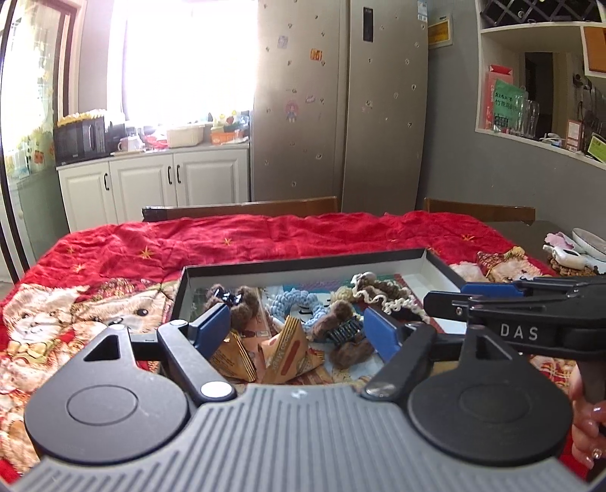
(1) Which is closest to the camera between the blue knitted scrunchie at (301, 301) and point (475, 103)?
Solution: Closer: the blue knitted scrunchie at (301, 301)
(2) Estimate depth: the black-rimmed box at (303, 263). I need it in centimetres.
Solution: It's roughly 33.7 centimetres from the lens.
(3) From the camera's point of view, which is nearer: point (253, 94) or the orange triangular packet at (290, 350)?
Solution: That would be the orange triangular packet at (290, 350).
(4) What's the depth to point (170, 136)? I need it in centimetres.
Solution: The depth is 153.7 centimetres.
(5) From where the camera stands, is point (498, 107) or point (427, 133) closer?
Solution: Point (498, 107).
(6) From the camera's viewpoint, is point (158, 93) closer in than point (416, 86)?
Solution: no
